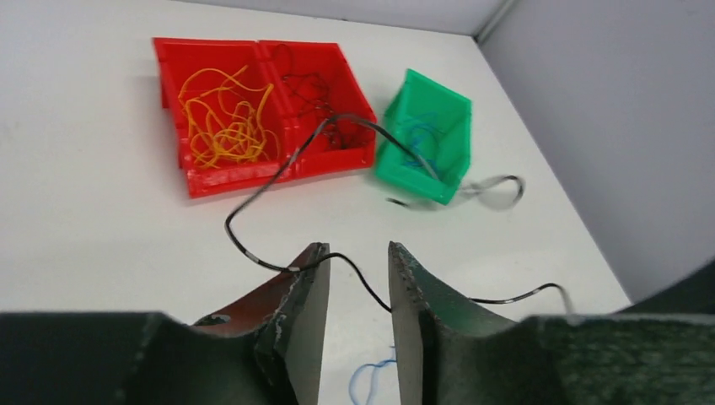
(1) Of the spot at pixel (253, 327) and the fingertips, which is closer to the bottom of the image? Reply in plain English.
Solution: The spot at pixel (253, 327) is closer to the bottom edge than the fingertips.
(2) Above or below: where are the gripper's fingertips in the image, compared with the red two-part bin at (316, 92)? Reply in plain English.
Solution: The gripper's fingertips appear below the red two-part bin at (316, 92) in the image.
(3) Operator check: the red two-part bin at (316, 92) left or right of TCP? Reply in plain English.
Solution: I'm going with left.
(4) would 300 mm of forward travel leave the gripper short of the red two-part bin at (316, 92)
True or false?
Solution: True.
